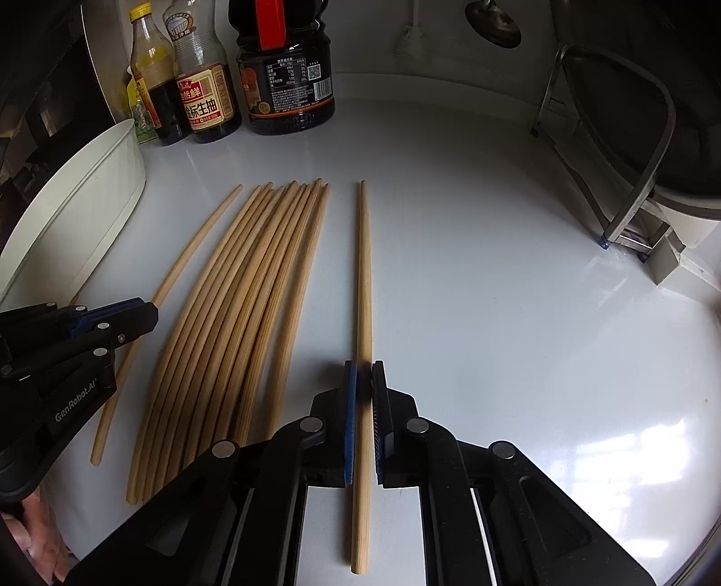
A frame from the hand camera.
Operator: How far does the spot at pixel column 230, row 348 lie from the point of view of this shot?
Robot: approximately 13.0 centimeters
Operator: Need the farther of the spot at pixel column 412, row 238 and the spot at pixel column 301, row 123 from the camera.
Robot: the spot at pixel column 301, row 123
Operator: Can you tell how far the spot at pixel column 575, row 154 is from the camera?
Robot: approximately 21.4 centimeters
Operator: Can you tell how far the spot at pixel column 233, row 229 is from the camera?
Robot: approximately 17.5 centimeters
